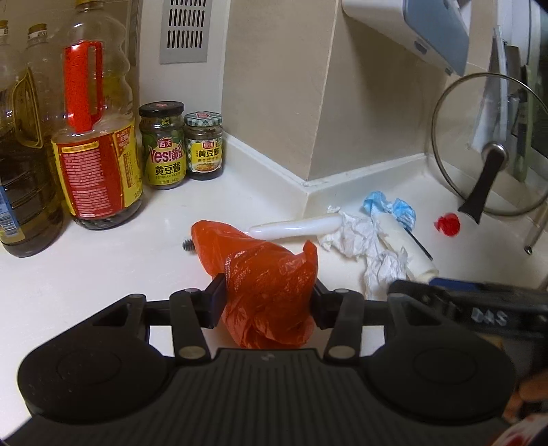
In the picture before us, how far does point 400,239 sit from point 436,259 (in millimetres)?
94

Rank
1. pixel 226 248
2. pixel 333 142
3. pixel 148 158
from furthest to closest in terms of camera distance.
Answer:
pixel 148 158 → pixel 333 142 → pixel 226 248

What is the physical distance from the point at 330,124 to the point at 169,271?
0.788ft

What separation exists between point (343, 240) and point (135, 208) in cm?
26.4

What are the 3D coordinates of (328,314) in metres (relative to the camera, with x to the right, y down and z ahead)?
(0.027, 0.043, 0.105)

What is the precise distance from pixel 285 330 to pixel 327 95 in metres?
0.235

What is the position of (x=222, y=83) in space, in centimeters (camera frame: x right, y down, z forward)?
(-7.7, -23.0, 39.6)

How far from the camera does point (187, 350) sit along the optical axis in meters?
0.062

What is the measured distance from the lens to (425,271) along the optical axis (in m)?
0.242

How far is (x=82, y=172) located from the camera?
222mm

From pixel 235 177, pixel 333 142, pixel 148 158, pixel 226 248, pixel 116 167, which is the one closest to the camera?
pixel 226 248

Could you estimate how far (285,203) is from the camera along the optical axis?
33.3cm

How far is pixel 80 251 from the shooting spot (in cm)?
24.3

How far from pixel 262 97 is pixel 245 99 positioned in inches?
1.72

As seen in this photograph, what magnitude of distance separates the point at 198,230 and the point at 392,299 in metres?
0.148

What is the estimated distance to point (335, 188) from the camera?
1.071ft

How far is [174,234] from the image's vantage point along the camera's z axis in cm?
29.1

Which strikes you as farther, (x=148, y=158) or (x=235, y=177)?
(x=235, y=177)

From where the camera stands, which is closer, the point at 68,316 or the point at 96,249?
the point at 68,316

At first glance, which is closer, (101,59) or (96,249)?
(101,59)

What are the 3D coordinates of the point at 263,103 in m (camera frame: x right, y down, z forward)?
(-0.005, -0.156, 0.329)

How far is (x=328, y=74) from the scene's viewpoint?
9.17 inches

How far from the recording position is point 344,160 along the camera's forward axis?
1.087 feet
